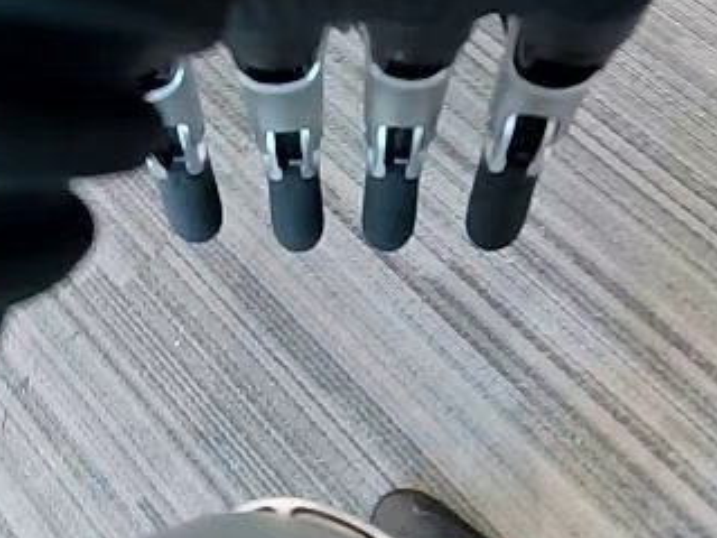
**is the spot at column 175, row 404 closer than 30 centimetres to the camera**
nope

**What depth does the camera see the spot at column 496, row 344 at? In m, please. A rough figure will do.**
The depth is 0.60 metres.

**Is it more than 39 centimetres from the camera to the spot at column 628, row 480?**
yep

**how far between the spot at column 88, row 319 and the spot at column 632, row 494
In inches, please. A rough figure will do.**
19 inches or so.

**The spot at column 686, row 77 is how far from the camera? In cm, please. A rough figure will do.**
That's 65 centimetres.

